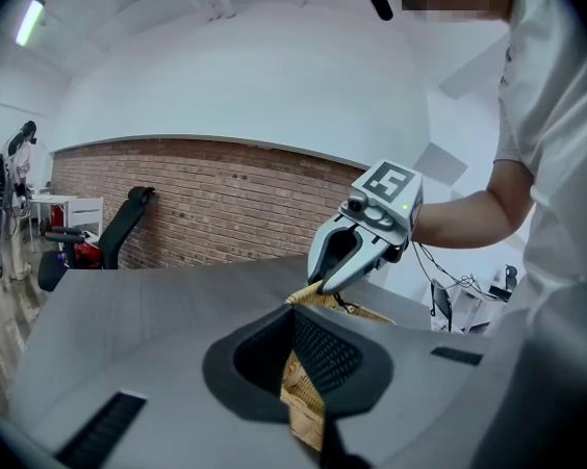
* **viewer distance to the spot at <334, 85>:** 77.5cm
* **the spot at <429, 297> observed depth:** 93.9cm
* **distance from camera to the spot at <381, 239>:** 18.3cm
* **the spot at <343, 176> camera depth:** 101.3cm
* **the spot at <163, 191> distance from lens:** 100.9cm
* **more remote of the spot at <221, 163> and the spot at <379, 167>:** the spot at <221, 163>
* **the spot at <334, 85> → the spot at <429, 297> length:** 165.2cm
